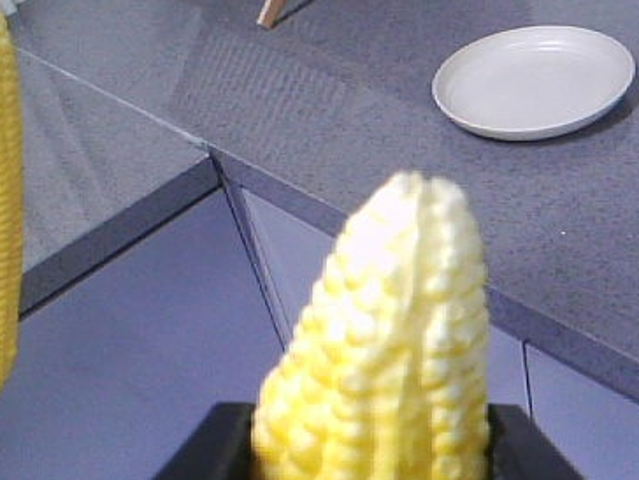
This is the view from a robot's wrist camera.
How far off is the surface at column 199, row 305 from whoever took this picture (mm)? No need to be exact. 1073
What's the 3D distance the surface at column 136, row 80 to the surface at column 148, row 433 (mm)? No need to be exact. 454
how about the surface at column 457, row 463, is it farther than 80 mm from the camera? yes
